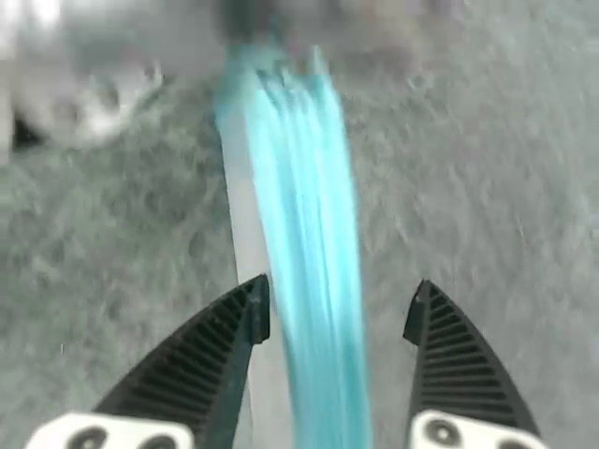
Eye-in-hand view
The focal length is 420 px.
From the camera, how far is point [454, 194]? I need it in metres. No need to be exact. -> It's 0.23 metres away.
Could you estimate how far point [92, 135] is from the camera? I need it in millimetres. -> The depth is 196 millimetres.
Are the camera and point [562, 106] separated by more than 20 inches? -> No.
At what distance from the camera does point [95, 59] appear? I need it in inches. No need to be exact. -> Around 7 inches.
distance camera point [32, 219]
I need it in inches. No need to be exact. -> Around 8 inches.
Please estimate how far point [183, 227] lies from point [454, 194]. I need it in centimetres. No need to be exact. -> Looks like 14 centimetres.
